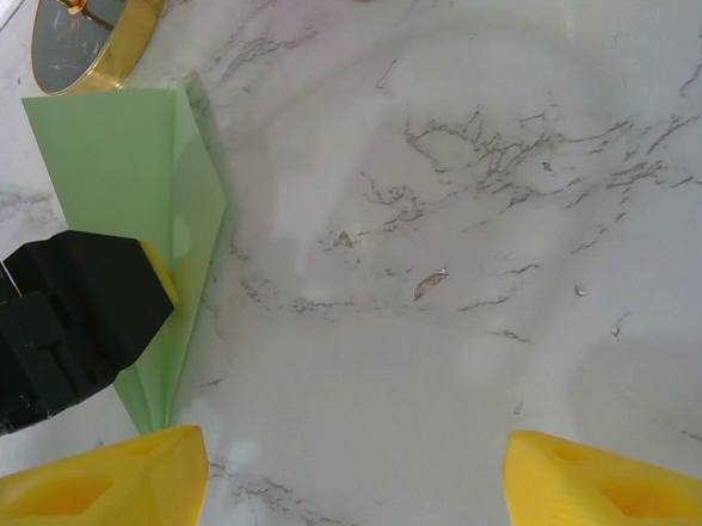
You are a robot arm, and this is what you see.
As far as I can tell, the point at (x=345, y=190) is 19.5 centimetres from the camera.
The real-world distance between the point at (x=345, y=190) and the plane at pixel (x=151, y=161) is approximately 12.5 centimetres.
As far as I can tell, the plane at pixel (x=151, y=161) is 25.5 centimetres from the camera.
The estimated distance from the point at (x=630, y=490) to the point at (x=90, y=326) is 18.8 centimetres.
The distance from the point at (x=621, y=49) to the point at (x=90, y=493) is 17.4 centimetres.
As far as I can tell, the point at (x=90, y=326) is 18.7 centimetres from the camera.
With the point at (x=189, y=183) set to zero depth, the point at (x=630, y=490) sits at -18.8 centimetres.
